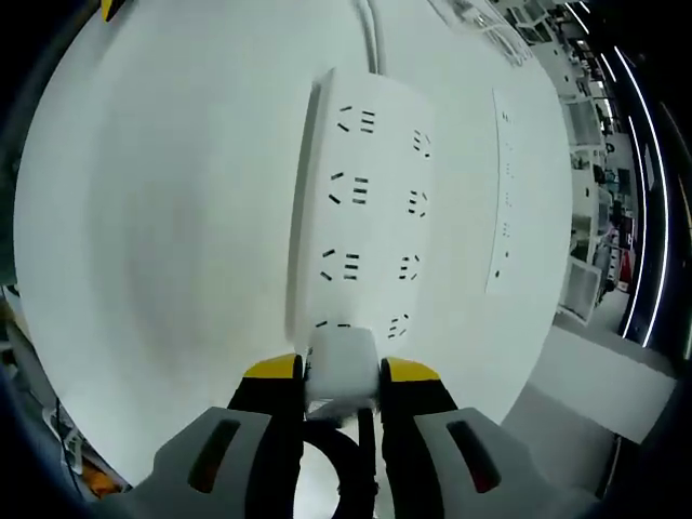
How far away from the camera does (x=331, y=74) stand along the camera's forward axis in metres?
0.125

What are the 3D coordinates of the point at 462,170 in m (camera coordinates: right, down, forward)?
(0.125, -0.095, 0.208)

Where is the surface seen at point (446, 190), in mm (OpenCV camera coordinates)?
(99, -67, 202)

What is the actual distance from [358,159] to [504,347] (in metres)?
0.460

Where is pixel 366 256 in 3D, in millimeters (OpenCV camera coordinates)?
(13, -1, 139)

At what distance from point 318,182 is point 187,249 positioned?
0.316 ft

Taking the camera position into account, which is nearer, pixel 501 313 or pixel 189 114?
pixel 189 114

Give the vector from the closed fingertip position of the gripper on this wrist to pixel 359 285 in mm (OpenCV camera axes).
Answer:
(-2, -39, 12)

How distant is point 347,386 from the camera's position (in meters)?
0.087

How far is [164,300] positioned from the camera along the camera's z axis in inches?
4.81

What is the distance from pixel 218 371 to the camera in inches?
5.78

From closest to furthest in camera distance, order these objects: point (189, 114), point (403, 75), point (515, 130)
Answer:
point (189, 114)
point (403, 75)
point (515, 130)

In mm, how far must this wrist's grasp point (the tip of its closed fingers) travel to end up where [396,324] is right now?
43

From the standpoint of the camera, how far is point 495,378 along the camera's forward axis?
0.391m

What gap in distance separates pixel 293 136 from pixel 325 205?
0.059m

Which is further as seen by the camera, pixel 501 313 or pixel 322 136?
pixel 501 313

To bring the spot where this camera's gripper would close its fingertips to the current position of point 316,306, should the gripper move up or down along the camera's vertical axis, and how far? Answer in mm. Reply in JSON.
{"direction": "up", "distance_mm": 26}

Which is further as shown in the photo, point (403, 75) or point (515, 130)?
point (515, 130)

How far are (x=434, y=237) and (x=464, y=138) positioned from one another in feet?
0.400

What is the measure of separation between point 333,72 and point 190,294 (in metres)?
0.185

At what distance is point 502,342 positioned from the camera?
0.344 metres

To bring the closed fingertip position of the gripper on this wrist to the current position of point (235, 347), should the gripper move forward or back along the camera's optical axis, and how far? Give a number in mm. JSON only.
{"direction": "forward", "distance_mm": 22}

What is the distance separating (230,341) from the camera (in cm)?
14.8

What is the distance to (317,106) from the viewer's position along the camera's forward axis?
13.9 centimetres

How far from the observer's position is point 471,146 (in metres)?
0.210

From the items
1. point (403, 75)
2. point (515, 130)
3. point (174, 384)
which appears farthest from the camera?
point (515, 130)

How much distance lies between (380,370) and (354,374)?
1.6 cm
